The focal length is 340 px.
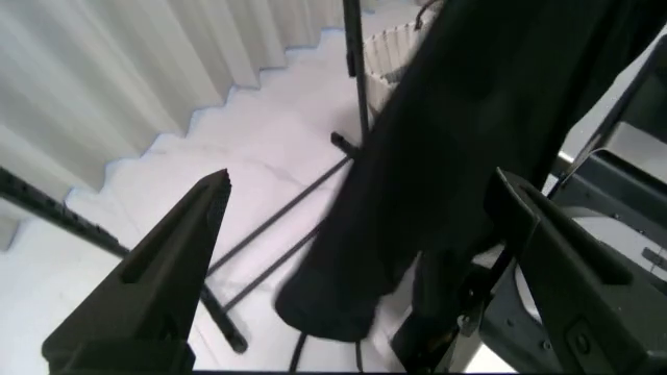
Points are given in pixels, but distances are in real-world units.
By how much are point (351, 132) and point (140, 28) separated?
827mm

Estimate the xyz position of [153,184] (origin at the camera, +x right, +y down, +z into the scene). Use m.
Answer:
(-0.688, -0.023, 1.310)

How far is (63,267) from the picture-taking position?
45.33 inches

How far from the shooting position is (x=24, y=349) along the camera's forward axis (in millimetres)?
1017

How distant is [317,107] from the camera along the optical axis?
4.734 ft

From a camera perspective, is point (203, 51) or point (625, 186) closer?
point (625, 186)

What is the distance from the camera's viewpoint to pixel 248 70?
144.2 centimetres

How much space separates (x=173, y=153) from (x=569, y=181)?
1364 millimetres

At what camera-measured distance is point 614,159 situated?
37.0 cm

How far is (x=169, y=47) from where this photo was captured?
1.23 meters

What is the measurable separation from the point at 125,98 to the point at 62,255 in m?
0.60

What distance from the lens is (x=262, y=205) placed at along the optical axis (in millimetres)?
1213

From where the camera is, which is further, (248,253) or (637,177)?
(248,253)

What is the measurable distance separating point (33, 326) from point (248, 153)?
87.9 cm

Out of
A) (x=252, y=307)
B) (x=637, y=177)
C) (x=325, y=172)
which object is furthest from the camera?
(x=325, y=172)

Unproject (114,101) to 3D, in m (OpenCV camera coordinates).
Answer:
(-0.785, -0.324, 1.215)

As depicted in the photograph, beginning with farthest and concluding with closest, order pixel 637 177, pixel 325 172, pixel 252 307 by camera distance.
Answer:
1. pixel 325 172
2. pixel 252 307
3. pixel 637 177

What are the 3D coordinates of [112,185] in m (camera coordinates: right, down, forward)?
(-0.860, -0.020, 1.322)

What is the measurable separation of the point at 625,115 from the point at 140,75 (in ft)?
4.38

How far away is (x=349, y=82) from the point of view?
1.49 metres

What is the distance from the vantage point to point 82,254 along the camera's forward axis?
117.1 cm

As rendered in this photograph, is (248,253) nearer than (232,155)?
Yes

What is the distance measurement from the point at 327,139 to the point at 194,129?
578 mm
